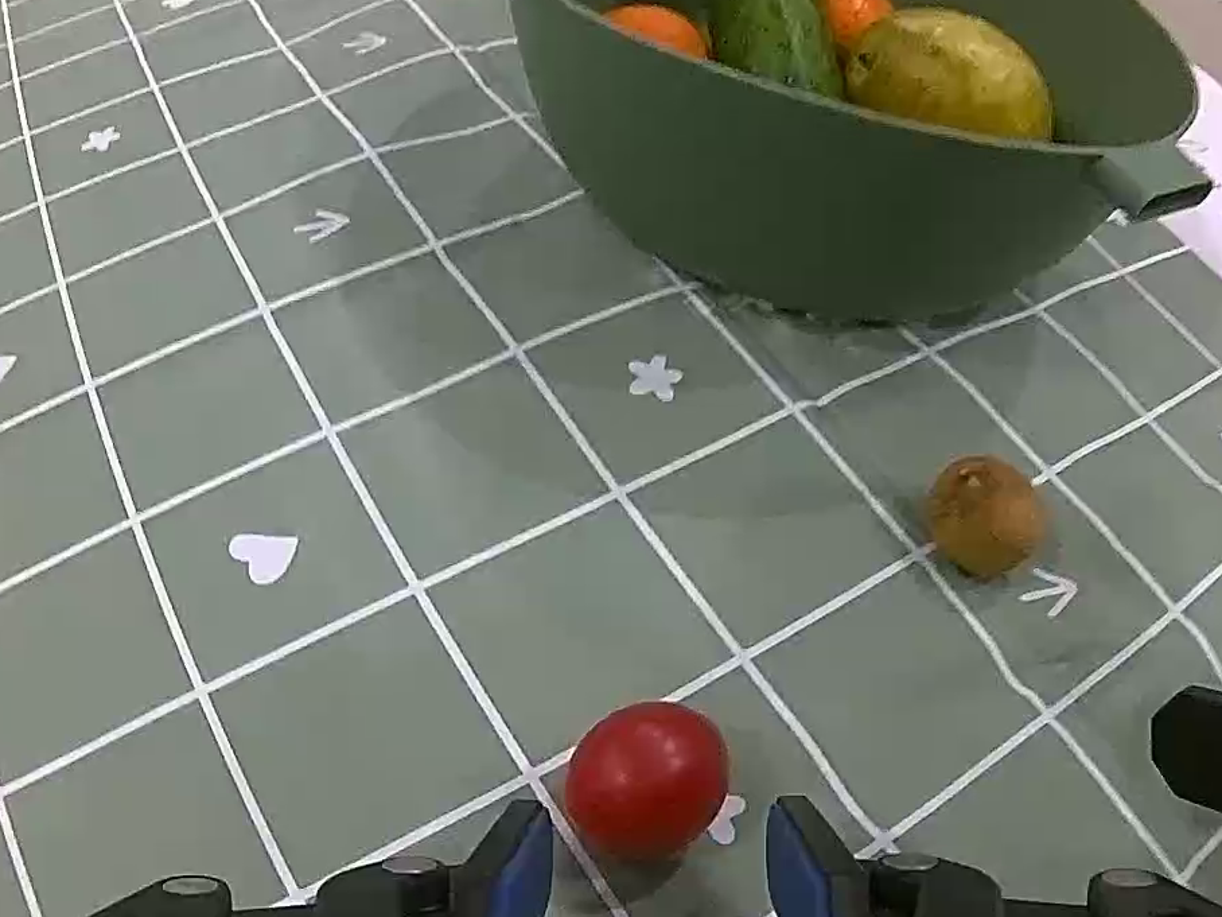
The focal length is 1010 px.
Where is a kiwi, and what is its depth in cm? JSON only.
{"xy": [985, 515], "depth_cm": 20.8}
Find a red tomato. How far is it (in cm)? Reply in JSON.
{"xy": [649, 777], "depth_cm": 15.4}
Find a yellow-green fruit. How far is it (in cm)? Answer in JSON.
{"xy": [949, 72], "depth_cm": 24.6}
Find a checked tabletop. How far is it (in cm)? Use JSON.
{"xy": [113, 436], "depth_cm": 21.3}
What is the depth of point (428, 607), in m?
0.201
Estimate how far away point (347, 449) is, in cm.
21.9
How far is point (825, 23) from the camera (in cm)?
26.2
